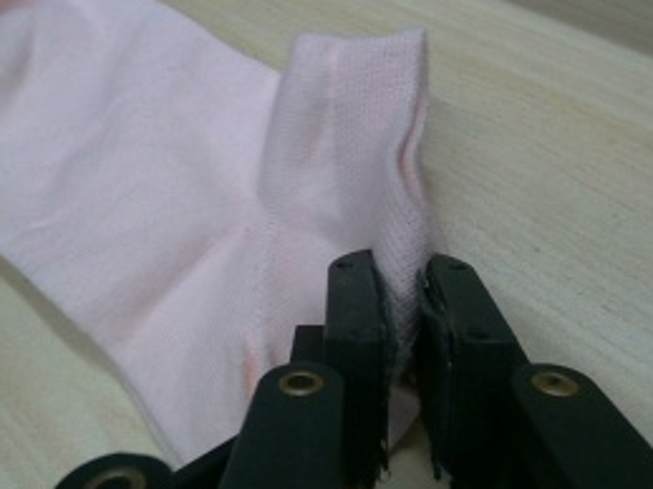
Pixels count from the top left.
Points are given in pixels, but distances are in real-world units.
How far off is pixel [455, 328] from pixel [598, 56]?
Around 10.1 cm.
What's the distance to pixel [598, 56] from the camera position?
Close to 13.7 cm.
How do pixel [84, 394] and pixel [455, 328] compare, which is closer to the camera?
Pixel [455, 328] is the nearer one.
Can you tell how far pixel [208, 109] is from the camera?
It's 13.6 cm away.
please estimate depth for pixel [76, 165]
Around 13.7 cm.
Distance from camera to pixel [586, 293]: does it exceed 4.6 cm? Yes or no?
yes
